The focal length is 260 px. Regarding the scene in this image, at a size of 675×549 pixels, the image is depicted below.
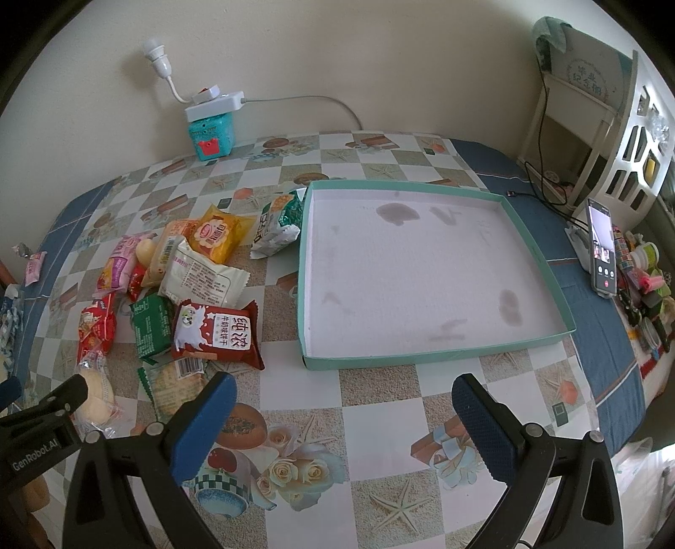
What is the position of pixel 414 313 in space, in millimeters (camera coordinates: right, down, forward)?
(69, 14, 241)

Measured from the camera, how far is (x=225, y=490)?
14.7cm

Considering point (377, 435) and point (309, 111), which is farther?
point (309, 111)

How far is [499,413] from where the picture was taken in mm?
70

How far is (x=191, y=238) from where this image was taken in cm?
23.3

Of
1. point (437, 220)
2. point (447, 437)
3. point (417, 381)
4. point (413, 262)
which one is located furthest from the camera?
point (437, 220)

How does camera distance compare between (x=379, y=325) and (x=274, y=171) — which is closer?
(x=379, y=325)

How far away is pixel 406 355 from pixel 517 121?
27.07 inches

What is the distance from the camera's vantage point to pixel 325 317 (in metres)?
0.24

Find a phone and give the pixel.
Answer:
(603, 249)

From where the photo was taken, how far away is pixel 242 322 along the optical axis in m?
0.21

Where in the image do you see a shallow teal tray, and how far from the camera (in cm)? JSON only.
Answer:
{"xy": [438, 353], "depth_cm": 20.1}

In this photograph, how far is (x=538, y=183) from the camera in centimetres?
43.6

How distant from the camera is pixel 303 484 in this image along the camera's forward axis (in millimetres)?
157

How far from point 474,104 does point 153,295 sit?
70.8 cm

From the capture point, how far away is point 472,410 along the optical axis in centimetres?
8.3

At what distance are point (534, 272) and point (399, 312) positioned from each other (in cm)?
20.8

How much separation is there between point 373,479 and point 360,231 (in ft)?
0.84

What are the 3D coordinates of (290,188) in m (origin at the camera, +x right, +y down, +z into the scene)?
(-0.075, -0.160, 0.350)
